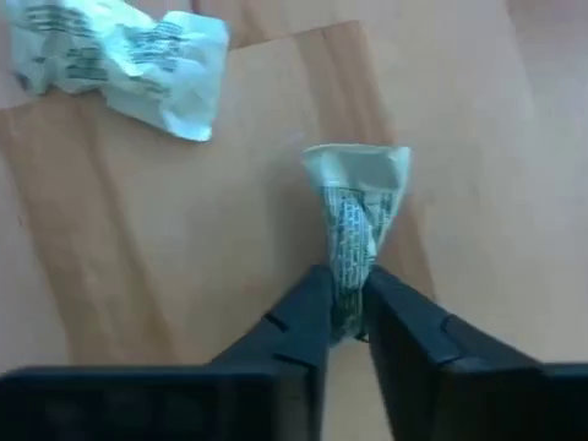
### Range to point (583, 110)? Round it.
It's roughly 11 centimeters from the lens.

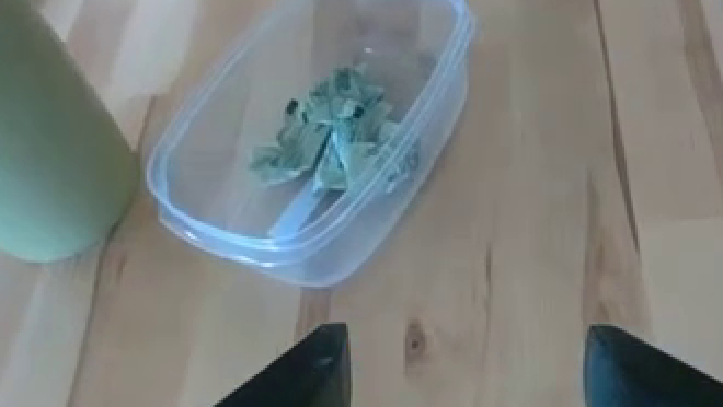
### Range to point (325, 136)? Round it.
It's roughly 30 centimeters from the lens.

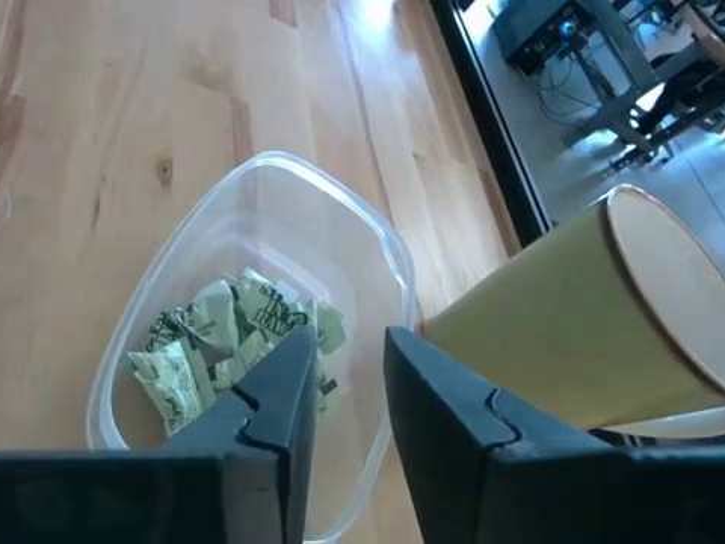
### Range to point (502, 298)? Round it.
It's roughly 23 centimeters from the lens.

